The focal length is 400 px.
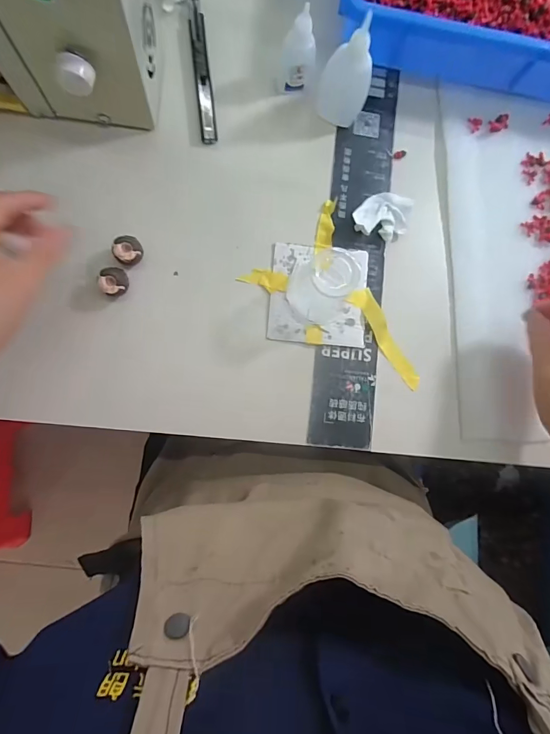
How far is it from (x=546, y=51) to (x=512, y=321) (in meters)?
0.242

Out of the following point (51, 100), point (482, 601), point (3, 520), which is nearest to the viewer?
point (482, 601)

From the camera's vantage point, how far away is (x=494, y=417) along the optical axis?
1.247 feet

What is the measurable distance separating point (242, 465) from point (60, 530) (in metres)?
0.927

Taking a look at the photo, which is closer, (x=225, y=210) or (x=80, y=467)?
(x=225, y=210)

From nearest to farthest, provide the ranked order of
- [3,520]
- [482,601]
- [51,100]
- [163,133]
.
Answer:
1. [482,601]
2. [51,100]
3. [163,133]
4. [3,520]

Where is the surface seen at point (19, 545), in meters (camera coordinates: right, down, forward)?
(-0.661, 0.462, 1.031)

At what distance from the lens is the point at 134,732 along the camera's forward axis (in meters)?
0.172

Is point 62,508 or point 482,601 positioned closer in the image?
point 482,601

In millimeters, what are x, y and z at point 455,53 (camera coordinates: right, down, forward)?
(173, -299, 373)

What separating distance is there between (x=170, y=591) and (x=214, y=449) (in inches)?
8.33

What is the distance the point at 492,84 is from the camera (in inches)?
15.31

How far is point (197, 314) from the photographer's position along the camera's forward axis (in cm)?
35.5

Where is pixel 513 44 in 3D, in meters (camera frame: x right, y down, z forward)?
(0.217, -0.293, 0.354)

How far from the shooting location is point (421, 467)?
3.134 feet

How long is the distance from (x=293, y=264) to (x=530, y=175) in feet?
0.863

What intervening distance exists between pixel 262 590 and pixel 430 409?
22.3cm

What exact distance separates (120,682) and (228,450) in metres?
0.241

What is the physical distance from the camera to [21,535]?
103.5 cm

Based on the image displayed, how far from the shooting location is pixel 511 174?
0.396 meters

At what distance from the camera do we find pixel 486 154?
39.2 centimetres

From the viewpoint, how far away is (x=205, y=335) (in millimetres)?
355

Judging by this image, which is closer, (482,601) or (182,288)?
(482,601)
